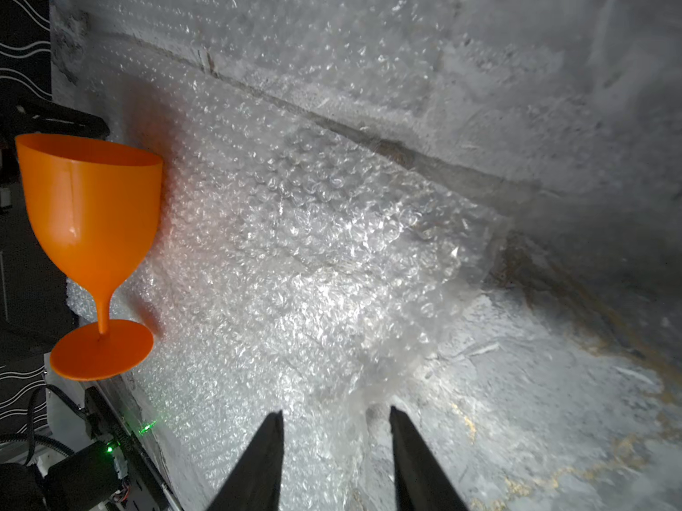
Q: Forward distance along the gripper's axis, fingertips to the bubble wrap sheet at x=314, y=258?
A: ~90 mm
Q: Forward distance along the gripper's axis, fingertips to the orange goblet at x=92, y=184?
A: ~132 mm
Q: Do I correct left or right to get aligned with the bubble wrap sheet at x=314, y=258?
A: left
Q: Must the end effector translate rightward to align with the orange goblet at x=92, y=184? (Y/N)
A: N
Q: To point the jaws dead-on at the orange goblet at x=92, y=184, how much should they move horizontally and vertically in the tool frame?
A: 164 mm left, then 43 mm up
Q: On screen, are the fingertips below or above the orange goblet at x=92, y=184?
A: below
